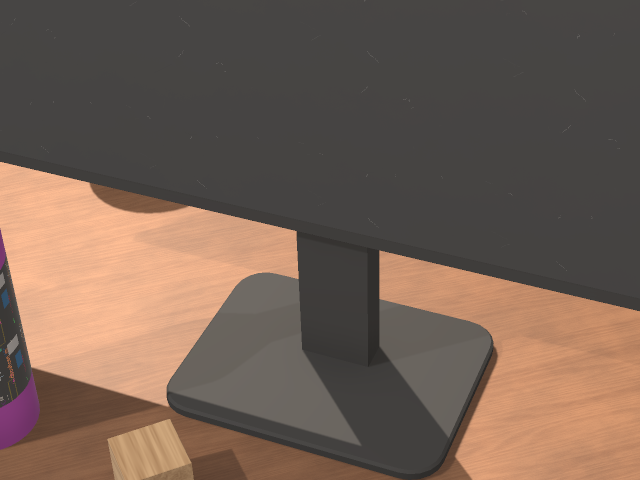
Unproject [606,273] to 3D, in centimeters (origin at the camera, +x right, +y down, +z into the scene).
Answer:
(18.7, 2.2, 87.8)

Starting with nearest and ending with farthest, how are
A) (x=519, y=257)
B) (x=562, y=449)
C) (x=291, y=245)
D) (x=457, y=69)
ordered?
1. (x=457, y=69)
2. (x=519, y=257)
3. (x=562, y=449)
4. (x=291, y=245)

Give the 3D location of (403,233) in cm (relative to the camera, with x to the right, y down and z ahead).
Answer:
(5.7, -0.4, 92.6)

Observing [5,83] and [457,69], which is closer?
[457,69]

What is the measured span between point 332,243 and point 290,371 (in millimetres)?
120

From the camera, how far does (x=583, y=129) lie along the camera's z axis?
0.820 meters

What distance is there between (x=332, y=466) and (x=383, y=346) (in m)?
0.122

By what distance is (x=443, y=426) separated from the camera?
98.2cm

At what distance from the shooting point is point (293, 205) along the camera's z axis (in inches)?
37.41

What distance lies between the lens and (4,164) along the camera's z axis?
4.192ft

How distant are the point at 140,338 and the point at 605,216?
408 mm

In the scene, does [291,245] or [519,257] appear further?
[291,245]

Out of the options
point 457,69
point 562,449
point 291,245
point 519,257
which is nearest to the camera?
point 457,69

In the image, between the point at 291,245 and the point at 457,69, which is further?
the point at 291,245

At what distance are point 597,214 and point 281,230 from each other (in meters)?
0.393

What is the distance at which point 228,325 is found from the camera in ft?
3.527

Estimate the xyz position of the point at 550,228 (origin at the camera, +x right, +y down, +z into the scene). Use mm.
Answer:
(149, -7, 874)

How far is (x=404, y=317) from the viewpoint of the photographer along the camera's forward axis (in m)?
1.077

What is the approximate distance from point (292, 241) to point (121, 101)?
0.874 feet

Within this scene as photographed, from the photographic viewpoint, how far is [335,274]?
0.988m

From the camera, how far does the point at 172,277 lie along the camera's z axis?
1.139 meters

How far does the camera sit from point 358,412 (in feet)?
3.266

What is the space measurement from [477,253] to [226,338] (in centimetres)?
24.6
